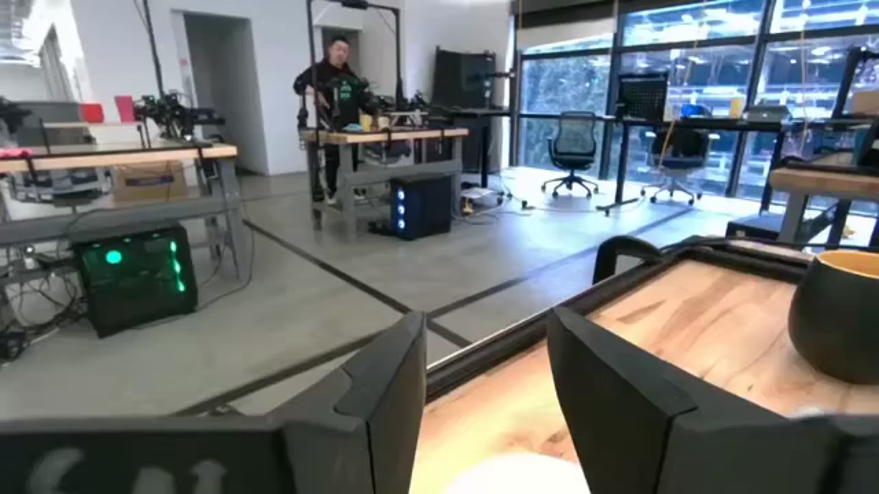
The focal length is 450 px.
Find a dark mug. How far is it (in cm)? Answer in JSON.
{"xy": [838, 316], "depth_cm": 39.5}
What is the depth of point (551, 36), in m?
4.81
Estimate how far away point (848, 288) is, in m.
0.39
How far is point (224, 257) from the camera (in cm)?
277.0
